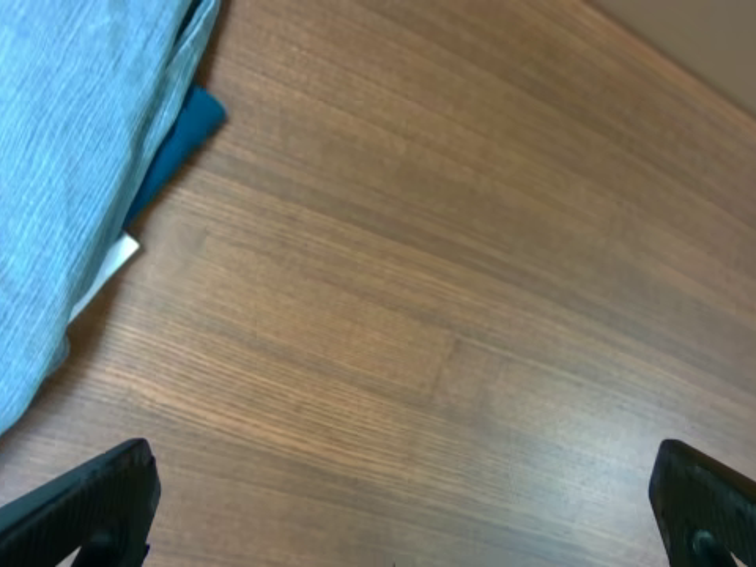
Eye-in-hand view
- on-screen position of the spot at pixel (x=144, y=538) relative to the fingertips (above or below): below
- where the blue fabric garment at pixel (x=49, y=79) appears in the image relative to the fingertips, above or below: above
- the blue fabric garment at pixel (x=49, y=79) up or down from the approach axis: up
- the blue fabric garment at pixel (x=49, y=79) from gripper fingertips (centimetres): 26.1
